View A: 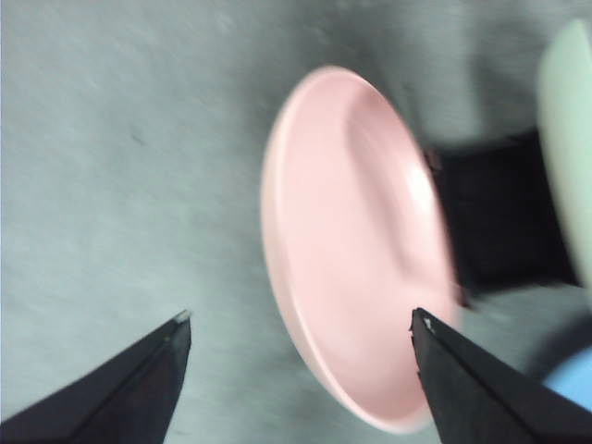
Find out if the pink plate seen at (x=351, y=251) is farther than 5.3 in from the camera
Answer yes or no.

yes

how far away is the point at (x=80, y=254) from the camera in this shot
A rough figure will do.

around 14 in

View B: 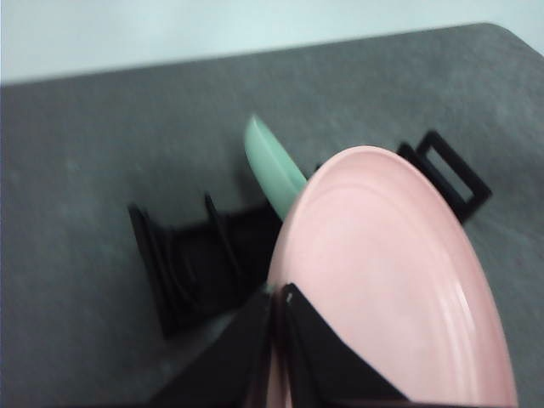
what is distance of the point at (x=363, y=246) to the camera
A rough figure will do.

around 7 in

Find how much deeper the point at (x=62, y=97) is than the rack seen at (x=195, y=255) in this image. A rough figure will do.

around 5 in

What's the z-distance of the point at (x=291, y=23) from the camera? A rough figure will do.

around 28 in

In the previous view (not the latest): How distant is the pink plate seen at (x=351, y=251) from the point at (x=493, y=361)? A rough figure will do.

around 7 in

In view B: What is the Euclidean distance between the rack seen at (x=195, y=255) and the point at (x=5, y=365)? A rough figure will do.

around 8 in

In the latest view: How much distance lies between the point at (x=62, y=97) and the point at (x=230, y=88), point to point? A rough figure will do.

around 10 in

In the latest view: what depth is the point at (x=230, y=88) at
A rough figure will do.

around 25 in

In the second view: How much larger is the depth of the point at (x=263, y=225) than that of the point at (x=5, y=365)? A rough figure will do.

around 5 in

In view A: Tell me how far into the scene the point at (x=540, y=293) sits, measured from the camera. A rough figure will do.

around 13 in

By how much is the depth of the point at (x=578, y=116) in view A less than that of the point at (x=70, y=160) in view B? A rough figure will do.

13 in

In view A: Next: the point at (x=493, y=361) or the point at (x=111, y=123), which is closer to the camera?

the point at (x=493, y=361)

